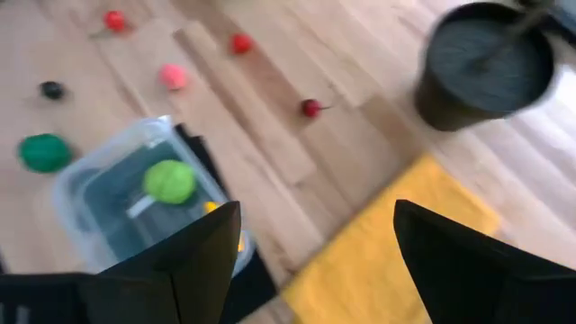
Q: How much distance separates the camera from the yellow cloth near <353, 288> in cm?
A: Around 30.5 centimetres.
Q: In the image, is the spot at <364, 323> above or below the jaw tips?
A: Below.
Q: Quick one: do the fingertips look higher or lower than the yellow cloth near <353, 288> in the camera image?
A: Higher.
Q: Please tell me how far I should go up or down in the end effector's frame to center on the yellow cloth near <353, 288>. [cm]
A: Down 17.5 centimetres.
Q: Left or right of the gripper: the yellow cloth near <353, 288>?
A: Right.
